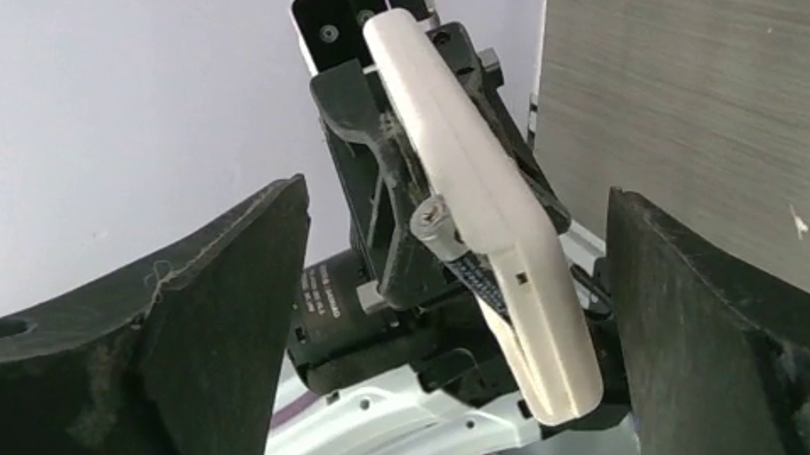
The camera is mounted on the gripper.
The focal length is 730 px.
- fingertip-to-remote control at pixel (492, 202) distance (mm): 15
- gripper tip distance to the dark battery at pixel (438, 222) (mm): 7
